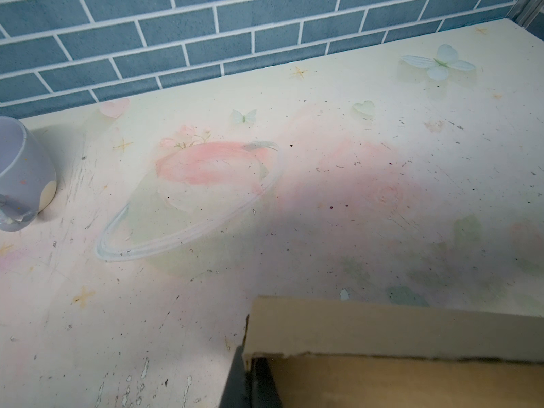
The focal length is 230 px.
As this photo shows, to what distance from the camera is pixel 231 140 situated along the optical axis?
35.9cm

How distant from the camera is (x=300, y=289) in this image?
0.816 ft

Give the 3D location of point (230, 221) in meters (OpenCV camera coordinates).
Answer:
(-0.055, 0.022, 0.286)

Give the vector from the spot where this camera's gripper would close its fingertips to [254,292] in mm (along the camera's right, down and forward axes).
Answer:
(-9, 33, 155)

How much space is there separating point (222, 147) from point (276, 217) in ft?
0.455

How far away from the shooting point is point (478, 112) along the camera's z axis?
405mm

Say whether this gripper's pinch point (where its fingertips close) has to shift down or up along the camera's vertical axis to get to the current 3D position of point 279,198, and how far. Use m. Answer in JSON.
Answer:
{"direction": "up", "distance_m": 0.064}

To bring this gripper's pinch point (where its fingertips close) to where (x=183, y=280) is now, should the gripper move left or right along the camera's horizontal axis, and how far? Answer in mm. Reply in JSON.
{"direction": "left", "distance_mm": 91}

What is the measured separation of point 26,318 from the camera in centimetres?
21.5

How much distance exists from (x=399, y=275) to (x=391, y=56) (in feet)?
1.327

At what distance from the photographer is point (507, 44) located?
506 mm

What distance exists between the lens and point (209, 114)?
0.388 meters

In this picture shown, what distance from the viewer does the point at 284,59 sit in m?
0.497

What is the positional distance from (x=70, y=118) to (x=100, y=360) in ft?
1.246

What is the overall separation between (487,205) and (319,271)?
231mm

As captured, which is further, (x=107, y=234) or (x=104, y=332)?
(x=107, y=234)

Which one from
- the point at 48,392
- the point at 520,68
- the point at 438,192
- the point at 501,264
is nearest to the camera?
the point at 48,392

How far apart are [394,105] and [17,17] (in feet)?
1.901

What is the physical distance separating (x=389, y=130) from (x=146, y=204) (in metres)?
0.372

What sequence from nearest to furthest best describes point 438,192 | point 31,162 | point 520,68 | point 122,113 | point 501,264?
point 31,162 < point 501,264 < point 438,192 < point 122,113 < point 520,68

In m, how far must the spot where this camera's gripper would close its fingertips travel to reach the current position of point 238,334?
0.150

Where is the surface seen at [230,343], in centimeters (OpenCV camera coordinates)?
(-4.3, 13.1, 21.7)

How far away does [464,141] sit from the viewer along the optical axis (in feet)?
1.222

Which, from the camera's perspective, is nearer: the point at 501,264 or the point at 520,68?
the point at 501,264

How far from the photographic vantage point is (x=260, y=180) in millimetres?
322

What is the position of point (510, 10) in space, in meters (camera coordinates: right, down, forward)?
(0.494, -0.378, 0.582)
